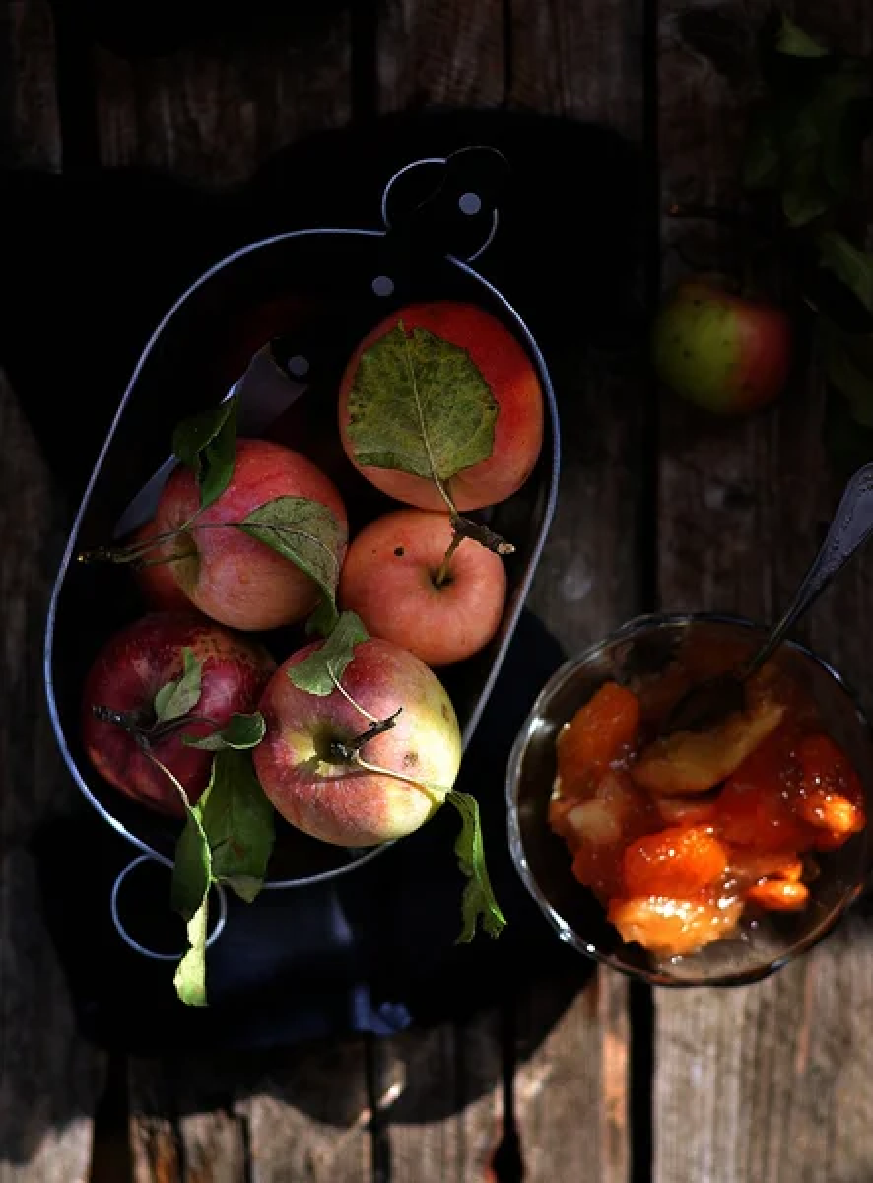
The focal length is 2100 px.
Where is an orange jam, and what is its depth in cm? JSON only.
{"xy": [698, 807], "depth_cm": 79.3}
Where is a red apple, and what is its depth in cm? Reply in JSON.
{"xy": [334, 722], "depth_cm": 73.9}
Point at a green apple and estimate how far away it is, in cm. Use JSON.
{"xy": [722, 347], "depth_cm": 82.0}
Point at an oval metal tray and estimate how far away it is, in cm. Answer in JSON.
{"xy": [203, 375], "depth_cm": 79.3}
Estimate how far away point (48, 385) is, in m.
0.854
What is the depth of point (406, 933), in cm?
86.7
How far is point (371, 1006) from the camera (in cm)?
86.8
